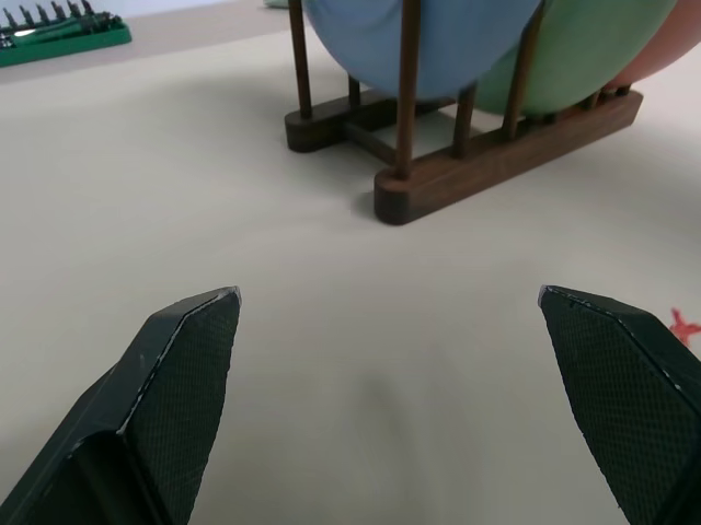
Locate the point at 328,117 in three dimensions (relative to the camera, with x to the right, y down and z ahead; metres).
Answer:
(-0.014, -0.095, 0.276)

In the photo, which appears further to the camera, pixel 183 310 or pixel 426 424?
pixel 426 424

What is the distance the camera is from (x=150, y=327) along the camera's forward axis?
0.073 metres

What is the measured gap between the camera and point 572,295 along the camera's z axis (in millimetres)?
89

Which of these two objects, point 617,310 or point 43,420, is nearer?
point 617,310

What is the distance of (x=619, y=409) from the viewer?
7.3 cm

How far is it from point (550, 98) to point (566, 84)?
1.3cm

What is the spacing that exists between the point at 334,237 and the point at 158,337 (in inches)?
5.69

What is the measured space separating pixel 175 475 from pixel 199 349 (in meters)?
0.021

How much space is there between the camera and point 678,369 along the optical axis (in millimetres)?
63

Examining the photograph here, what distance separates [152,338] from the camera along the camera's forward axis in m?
0.069

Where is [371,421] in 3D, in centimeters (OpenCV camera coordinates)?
(0.6, 4.8, 13.0)

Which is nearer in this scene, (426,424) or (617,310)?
(617,310)

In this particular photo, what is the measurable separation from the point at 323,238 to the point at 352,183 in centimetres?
5.4

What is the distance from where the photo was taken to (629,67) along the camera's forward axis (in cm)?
26.0

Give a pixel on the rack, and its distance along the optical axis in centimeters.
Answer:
(493, 164), 23.9 centimeters

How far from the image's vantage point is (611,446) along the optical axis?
75mm

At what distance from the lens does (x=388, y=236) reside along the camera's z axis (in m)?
0.211
